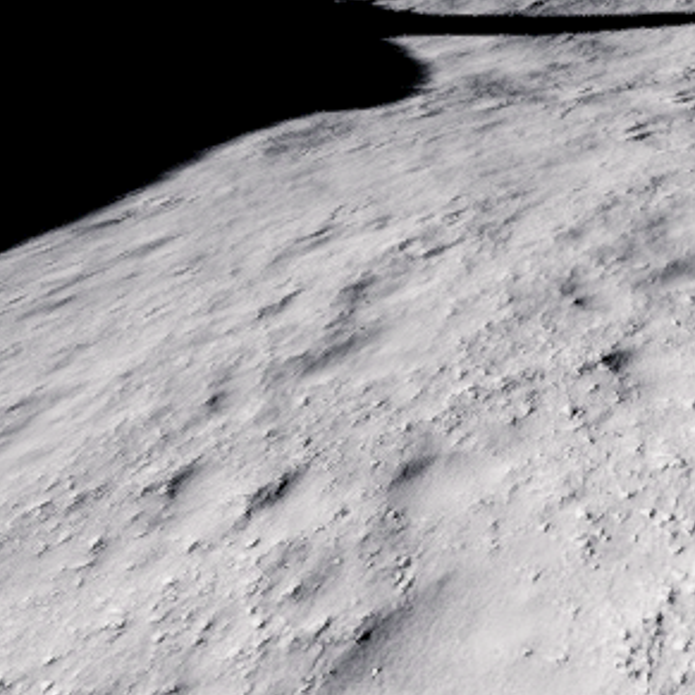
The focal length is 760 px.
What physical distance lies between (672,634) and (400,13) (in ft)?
158

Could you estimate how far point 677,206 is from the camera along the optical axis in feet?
34.8

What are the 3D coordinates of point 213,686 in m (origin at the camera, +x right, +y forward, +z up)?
(-0.83, 5.22, -2.03)

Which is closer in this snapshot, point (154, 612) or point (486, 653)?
point (486, 653)

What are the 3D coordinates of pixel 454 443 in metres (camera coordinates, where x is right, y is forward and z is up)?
(0.92, 6.77, -0.76)

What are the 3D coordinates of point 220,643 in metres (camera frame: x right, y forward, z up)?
(-0.83, 5.52, -1.89)

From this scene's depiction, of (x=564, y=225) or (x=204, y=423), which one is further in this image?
(x=564, y=225)

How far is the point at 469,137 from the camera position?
58.5ft

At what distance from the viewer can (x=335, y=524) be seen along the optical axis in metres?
6.26

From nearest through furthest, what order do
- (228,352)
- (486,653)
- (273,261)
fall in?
(486,653) → (228,352) → (273,261)

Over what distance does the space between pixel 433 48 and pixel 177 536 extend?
34457 mm

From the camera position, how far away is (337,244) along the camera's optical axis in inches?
484

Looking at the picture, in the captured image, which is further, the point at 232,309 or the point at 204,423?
the point at 232,309

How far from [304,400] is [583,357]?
283 cm

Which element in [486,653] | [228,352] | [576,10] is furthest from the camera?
[576,10]

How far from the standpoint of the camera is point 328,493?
663 centimetres

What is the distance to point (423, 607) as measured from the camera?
17.4ft

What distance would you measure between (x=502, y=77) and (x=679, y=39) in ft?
24.8

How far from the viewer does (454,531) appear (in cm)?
583

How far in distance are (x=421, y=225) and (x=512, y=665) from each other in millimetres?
8364

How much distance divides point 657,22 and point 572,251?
28222mm

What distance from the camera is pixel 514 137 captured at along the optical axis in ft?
55.4

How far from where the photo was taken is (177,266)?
13075mm
